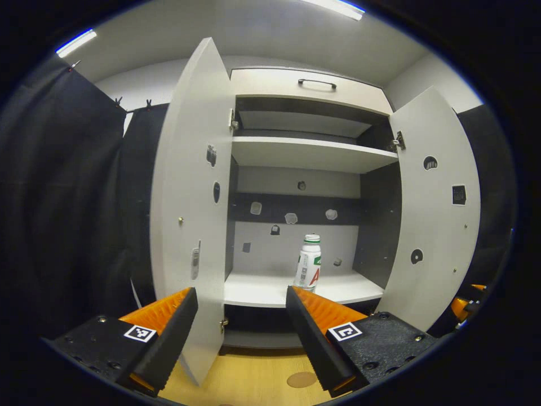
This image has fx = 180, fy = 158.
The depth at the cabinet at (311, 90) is 413 mm.
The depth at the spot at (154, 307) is 88 mm.
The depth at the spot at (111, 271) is 550 mm.
